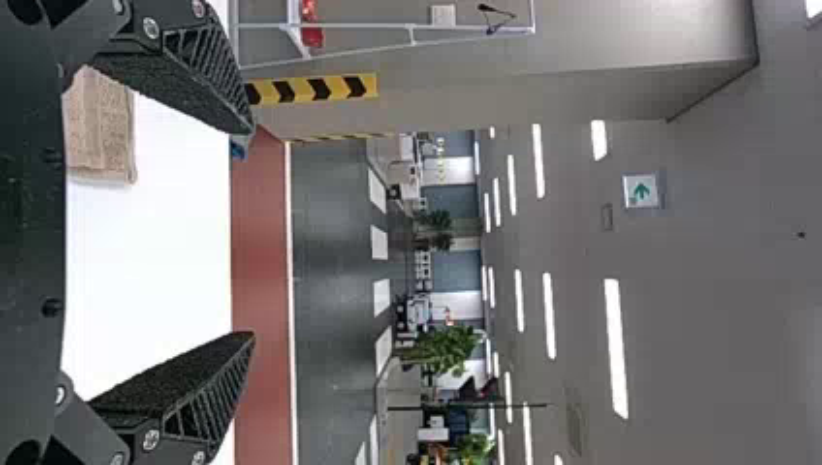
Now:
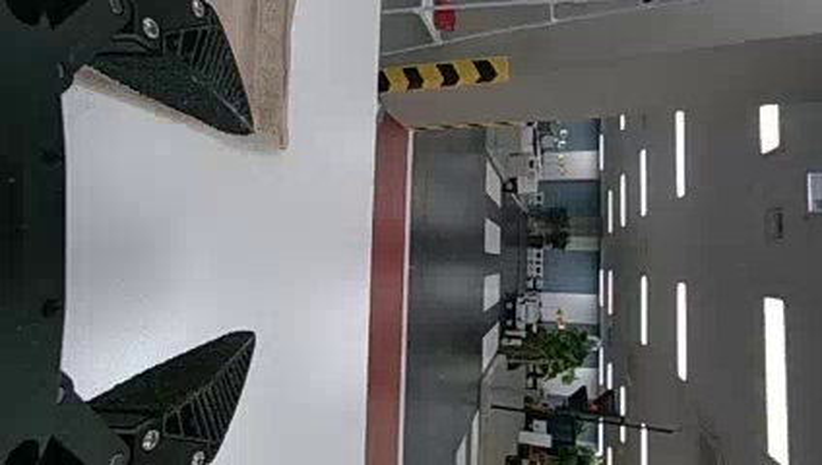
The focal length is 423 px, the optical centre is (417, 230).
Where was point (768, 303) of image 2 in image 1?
[607, 284]
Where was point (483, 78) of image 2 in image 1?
[353, 93]
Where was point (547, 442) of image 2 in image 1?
[445, 435]
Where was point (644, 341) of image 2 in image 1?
[521, 329]
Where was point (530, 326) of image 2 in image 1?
[421, 326]
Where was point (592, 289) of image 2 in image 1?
[476, 286]
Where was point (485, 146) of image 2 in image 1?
[366, 155]
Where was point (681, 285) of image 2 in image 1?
[546, 275]
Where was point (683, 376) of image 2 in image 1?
[552, 356]
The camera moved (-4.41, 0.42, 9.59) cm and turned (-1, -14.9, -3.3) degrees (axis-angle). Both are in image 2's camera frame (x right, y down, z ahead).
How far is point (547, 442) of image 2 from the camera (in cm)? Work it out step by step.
Match in image 1: (445, 435)
Lens distortion: small
With the camera's turn undone = (445, 435) rotated by (1, 14.9, 3.3) degrees = (547, 440)
Disparity in y = 440 - 442 = -2 px, too small to triangulate
Estimated depth ~ 1159.7 cm
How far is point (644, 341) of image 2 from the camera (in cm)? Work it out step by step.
Match in image 1: (521, 329)
Lens distortion: small
With the camera's turn undone = (521, 329) rotated by (1, 14.9, 3.3) degrees = (641, 341)
Disparity in x = 641 - 644 = -3 px, too small to triangulate
Estimated depth ~ 773.2 cm
